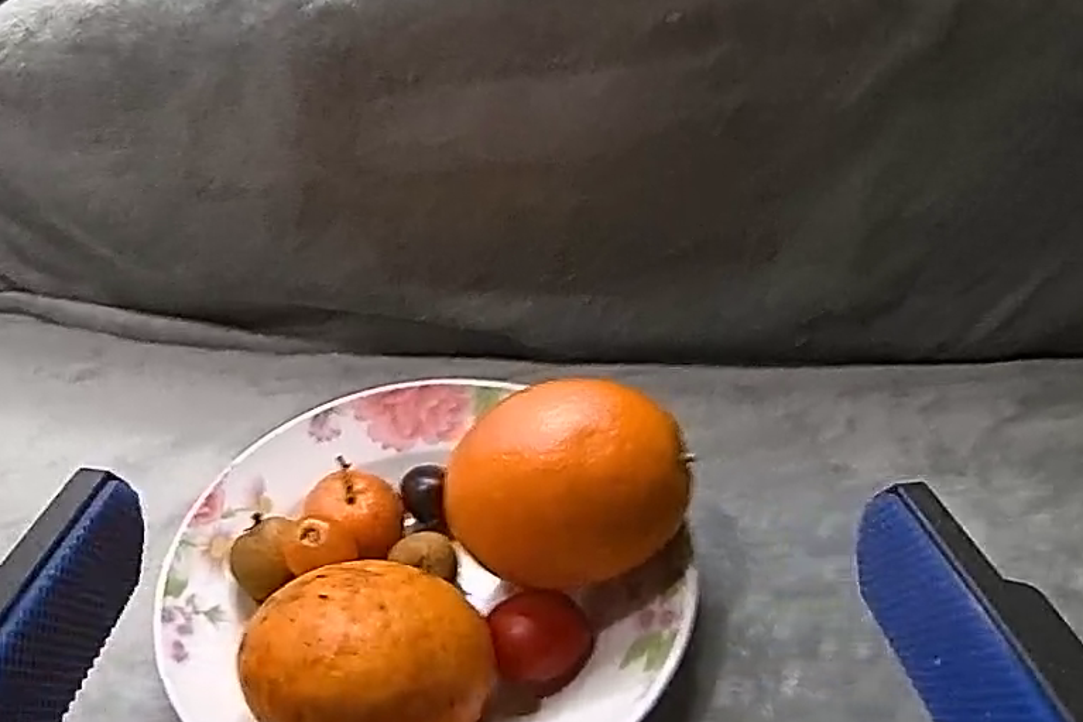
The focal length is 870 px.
<question>How far should the jaws open to grab the large orange at (571, 482)?
(A) 7.5 cm
(B) 11.6 cm
(C) 18.1 cm</question>
<answer>A</answer>
<question>Camera distance of the large orange at (571, 482)?
(A) 15.1 cm
(B) 23.7 cm
(C) 9.6 cm
(D) 6.1 cm</question>
<answer>B</answer>
